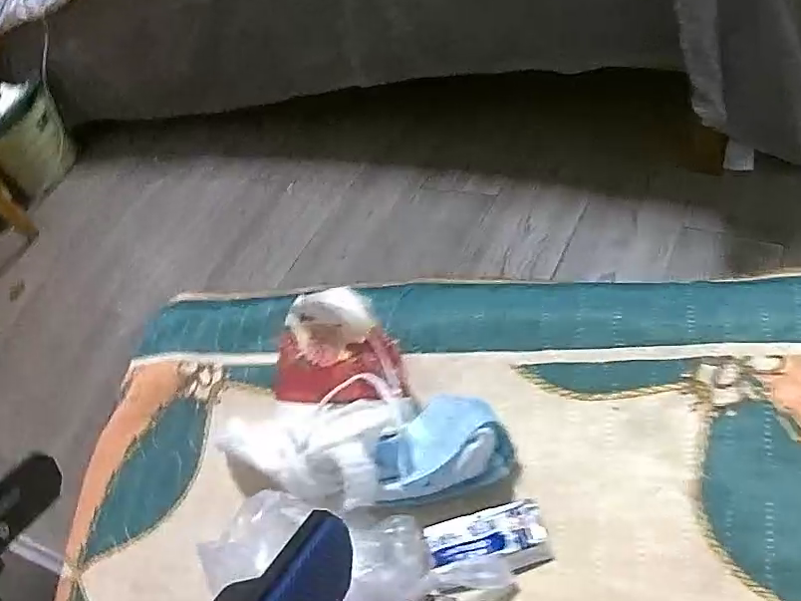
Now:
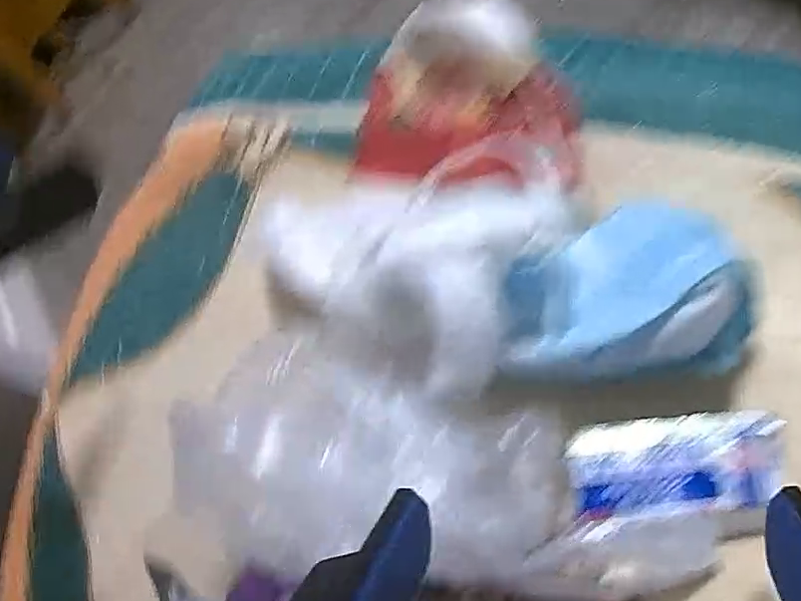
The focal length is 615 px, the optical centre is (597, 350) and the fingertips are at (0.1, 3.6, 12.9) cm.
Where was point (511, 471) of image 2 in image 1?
[393, 547]
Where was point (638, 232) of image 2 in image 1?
[442, 414]
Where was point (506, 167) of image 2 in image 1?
[369, 385]
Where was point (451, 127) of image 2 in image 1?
[333, 364]
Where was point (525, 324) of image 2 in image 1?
[389, 472]
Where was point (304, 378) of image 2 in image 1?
[275, 518]
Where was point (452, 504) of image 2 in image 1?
[363, 569]
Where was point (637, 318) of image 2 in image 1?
[442, 460]
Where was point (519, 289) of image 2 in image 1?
[384, 454]
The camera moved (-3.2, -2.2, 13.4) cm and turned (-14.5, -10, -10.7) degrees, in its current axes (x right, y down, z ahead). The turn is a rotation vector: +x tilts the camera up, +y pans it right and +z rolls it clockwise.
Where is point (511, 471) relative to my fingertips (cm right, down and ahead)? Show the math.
In image 1: (393, 547)
Lens distortion: too large to triangulate
Depth by eye ≈ 14.2 cm
Right of the camera = (x - centre x) * depth / focal length = (511 - 597) * 14.2 / 615 = -2.0 cm
Down from the camera = (y - centre y) * depth / focal length = (471 - 350) * 14.2 / 615 = 2.8 cm
From the fingertips = (right, down, depth) - fingertips = (-2.0, 2.8, 14.2) - (0.1, 3.6, 12.9) = (-2.1, -0.8, 1.3) cm
Would the fingertips close on that exact spot? maybe
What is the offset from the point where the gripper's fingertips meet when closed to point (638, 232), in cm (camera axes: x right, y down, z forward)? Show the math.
In image 1: (442, 414)
Lens distortion: too large to triangulate
Depth by eye ≈ 15.5 cm
Right of the camera = (x - centre x) * depth / focal length = (638 - 597) * 15.5 / 615 = 1.0 cm
Down from the camera = (y - centre y) * depth / focal length = (232 - 350) * 15.5 / 615 = -3.0 cm
From the fingertips = (right, down, depth) - fingertips = (1.0, -3.0, 15.5) - (0.1, 3.6, 12.9) = (0.9, -6.6, 2.6) cm
Would the fingertips close on that exact spot? no
